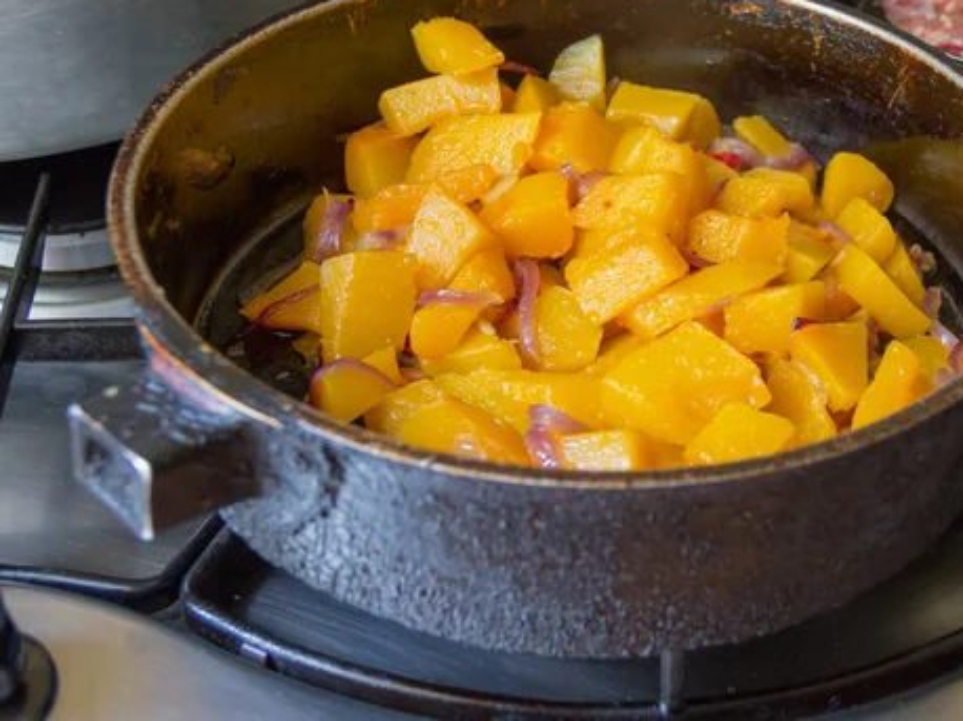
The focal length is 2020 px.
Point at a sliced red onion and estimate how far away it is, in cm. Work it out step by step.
Position in the image: (526, 305)
Opposite edges: (524, 257), (533, 364)
Size in the image = √((533 - 524)² + (364 - 257)²) = 107 px
Physical size ≈ 3.3 cm
Distance = focal length · physical size / size in the image = 2020 · 3.3 / 107 = 62.3 cm
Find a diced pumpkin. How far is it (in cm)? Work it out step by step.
Position in the image: (526, 394)
Opposite edges: (438, 385), (598, 400)
Size in the image = √((598 - 438)² + (400 - 385)²) = 161 px
Physical size ≈ 4.5 cm
Distance = focal length · physical size / size in the image = 2020 · 4.5 / 161 = 56.5 cm
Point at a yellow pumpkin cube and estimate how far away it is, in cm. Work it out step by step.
Position in the image: (680, 383)
Opposite edges: (600, 400), (757, 368)
Size in the image = √((757 - 600)² + (400 - 368)²) = 160 px
Physical size ≈ 4.4 cm
Distance = focal length · physical size / size in the image = 2020 · 4.4 / 160 = 55.5 cm
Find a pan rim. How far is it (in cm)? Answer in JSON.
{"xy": [360, 438], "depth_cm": 47.4}
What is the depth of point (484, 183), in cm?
63.4
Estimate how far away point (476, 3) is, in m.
0.673
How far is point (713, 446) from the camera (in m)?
0.535
